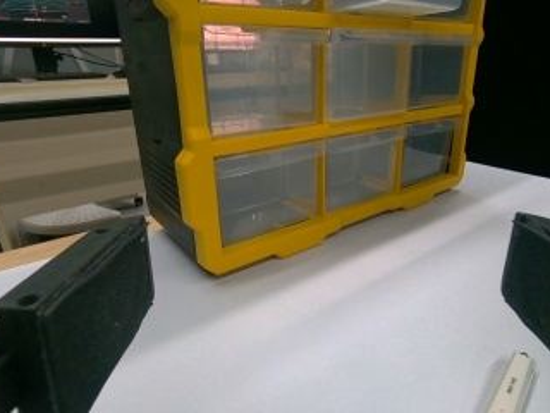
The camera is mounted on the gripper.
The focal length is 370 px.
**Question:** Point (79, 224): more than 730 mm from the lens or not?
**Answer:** Yes.

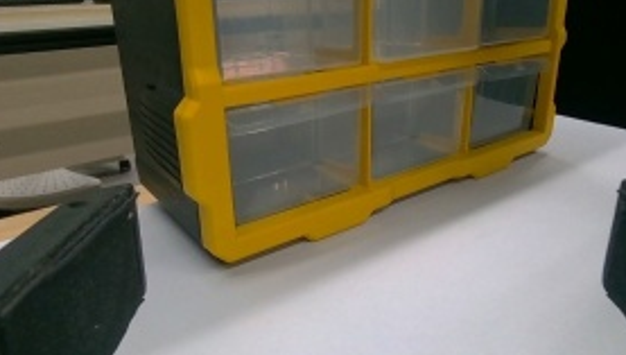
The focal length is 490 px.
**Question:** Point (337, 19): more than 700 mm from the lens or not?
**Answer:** No.

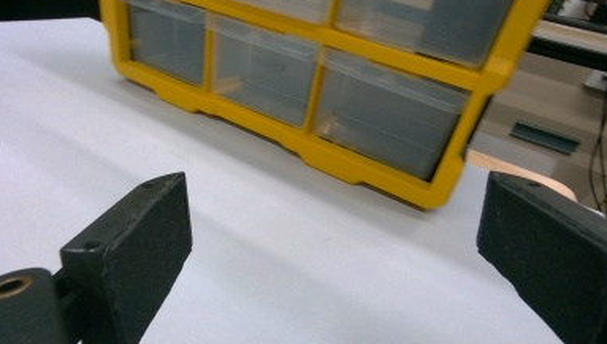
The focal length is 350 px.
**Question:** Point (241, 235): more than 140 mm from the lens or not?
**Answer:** Yes.

